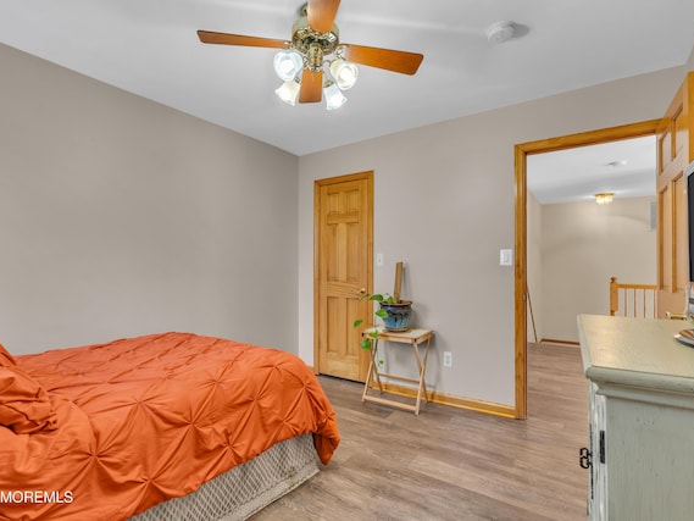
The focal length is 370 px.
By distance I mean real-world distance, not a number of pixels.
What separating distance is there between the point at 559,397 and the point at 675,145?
228 centimetres

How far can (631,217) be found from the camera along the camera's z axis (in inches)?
236

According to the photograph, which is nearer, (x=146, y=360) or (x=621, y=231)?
(x=146, y=360)

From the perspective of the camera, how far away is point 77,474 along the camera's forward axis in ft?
3.61

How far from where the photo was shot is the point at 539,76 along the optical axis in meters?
2.45

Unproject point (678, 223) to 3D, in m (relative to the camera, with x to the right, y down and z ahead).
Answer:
(1.65, -0.18, 1.85)

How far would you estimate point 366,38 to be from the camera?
2.04 m

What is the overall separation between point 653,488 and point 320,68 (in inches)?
76.3

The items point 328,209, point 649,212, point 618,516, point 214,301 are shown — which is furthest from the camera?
point 649,212

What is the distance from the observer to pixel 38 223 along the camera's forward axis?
2225 mm

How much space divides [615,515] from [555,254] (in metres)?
6.71

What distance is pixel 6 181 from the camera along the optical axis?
2.11 metres

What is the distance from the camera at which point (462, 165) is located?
10.2 ft

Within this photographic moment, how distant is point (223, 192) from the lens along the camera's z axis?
332cm

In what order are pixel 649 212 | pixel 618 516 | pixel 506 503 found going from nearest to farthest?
pixel 618 516, pixel 506 503, pixel 649 212

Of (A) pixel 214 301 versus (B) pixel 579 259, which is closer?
(A) pixel 214 301

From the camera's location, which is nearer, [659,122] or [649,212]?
[659,122]

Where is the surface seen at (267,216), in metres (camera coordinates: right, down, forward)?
(-0.81, -0.45, 3.74)

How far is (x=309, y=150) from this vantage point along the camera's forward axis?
3.96 metres

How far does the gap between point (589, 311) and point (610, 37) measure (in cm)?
527

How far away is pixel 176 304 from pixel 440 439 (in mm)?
2246

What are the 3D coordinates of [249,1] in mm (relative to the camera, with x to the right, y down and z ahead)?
(-472, -1248, 1760)

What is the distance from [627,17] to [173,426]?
2843mm
